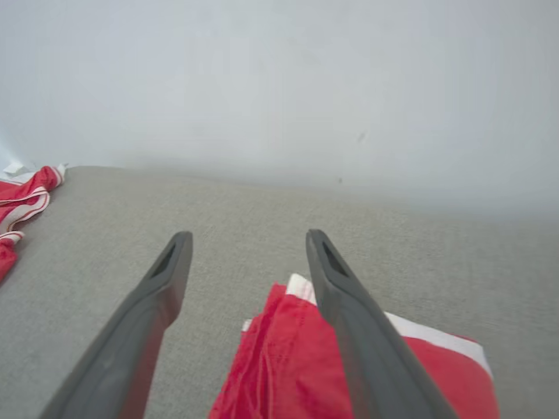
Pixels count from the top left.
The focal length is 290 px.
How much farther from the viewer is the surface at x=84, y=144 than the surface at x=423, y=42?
367 mm

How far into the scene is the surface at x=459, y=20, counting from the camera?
328 mm

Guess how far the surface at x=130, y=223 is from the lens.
354 mm

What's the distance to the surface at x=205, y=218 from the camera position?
345 mm

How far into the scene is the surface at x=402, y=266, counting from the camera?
264 mm

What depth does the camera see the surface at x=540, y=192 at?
410 mm

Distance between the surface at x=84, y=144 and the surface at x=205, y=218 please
593 mm

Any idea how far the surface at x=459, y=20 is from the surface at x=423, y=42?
39 mm

